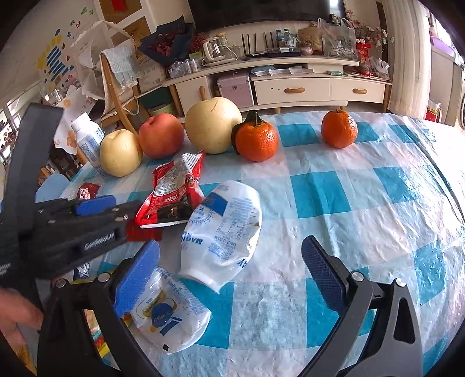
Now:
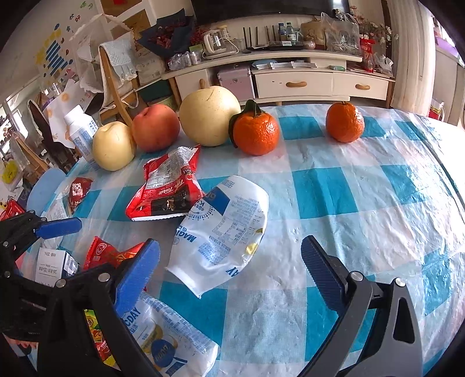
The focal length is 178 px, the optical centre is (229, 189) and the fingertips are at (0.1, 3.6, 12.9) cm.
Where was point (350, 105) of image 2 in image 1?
[343, 112]
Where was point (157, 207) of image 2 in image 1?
[163, 215]
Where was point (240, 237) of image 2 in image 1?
[242, 233]
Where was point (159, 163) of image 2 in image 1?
[166, 169]
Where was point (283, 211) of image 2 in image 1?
[283, 212]
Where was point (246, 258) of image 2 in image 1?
[251, 250]
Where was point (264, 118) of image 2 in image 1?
[264, 127]
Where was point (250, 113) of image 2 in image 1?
[251, 122]
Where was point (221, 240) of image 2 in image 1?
[226, 237]
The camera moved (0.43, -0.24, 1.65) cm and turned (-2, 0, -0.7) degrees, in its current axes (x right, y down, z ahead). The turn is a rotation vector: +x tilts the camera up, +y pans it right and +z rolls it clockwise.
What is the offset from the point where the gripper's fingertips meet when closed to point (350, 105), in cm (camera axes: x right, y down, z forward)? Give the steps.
Same point in image 1: (343, 112)
Lens distortion: too large to triangulate
Depth ~ 15.5 cm
Right of the camera ~ 14.0 cm
Down from the camera ~ -9.7 cm
Offset = (right, down, depth) - fingertips = (14.0, -9.7, 15.5) - (0.1, 3.6, 12.9) = (13.9, -13.3, 2.6) cm
Would closing now pinch that exact spot? no
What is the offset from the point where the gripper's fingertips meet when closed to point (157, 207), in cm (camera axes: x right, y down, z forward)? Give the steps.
Same point in image 1: (163, 215)
Lens distortion: too large to triangulate
Depth ~ 14.5 cm
Right of the camera ~ -6.2 cm
Down from the camera ~ 1.6 cm
Offset = (right, down, depth) - fingertips = (-6.2, 1.6, 14.5) - (0.1, 3.6, 12.9) = (-6.3, -2.0, 1.6) cm
Would closing now pinch that exact spot? no
